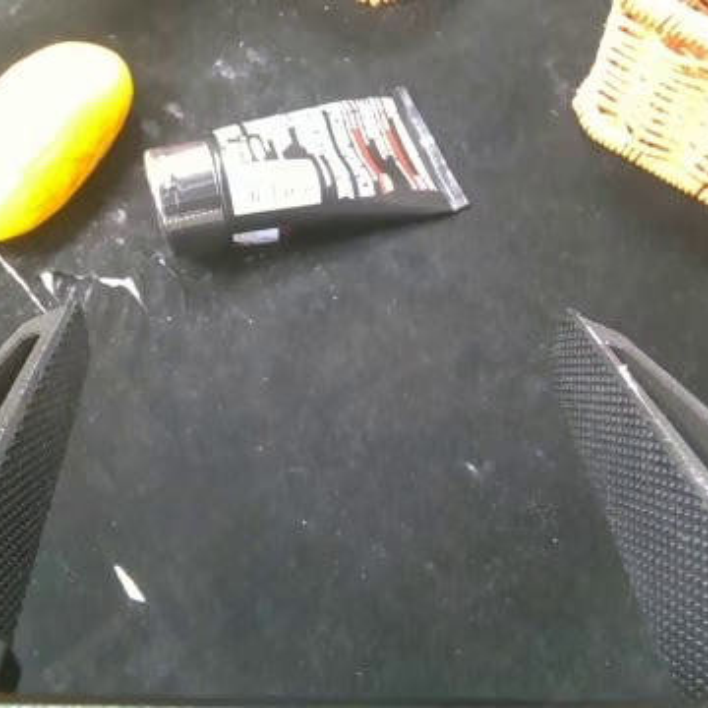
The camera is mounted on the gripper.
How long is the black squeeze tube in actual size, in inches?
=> 5.1 inches
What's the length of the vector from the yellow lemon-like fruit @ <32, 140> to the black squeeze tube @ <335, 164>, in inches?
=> 5.5 inches
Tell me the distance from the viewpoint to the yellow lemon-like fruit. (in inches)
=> 11.6 inches
